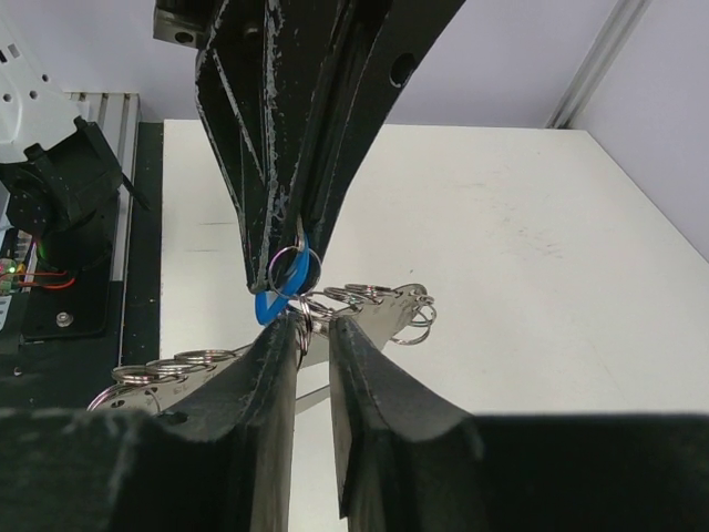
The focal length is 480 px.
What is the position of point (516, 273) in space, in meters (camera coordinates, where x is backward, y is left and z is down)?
(-0.586, -0.192, 0.009)

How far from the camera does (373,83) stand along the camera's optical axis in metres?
0.14

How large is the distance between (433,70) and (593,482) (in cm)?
79.8

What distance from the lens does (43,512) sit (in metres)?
0.03

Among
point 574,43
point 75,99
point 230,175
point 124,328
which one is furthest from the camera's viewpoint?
point 574,43

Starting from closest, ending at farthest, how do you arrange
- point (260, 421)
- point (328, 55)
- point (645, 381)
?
point (260, 421)
point (328, 55)
point (645, 381)

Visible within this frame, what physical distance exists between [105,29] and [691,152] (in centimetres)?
80.4

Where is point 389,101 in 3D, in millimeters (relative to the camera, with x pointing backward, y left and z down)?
(-142, -10, -48)

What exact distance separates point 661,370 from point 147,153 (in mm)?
651

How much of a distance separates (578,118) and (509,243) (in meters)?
0.40

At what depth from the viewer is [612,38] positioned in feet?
2.51

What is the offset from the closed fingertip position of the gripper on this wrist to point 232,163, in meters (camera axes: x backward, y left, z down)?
(-0.019, 0.031, -0.056)

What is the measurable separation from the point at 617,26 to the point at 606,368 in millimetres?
544

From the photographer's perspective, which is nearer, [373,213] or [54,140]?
[54,140]

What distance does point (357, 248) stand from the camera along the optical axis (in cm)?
55.6

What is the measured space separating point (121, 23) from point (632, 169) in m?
0.77

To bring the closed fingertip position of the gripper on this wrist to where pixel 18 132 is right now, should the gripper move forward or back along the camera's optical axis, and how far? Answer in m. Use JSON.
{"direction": "forward", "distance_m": 0.189}

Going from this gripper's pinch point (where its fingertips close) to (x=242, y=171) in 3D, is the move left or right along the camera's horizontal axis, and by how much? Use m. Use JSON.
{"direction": "left", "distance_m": 0.027}

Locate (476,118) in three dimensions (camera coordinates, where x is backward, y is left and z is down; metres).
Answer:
(-0.847, -0.209, -0.256)

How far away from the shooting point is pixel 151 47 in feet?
2.06

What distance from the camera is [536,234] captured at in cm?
64.3

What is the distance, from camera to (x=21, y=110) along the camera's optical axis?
0.34 m

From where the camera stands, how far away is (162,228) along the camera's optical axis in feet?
1.70

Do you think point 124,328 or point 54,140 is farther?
point 124,328

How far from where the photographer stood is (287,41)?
0.12 meters

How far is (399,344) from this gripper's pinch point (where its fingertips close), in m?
0.34

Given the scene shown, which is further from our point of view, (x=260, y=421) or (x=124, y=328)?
(x=124, y=328)
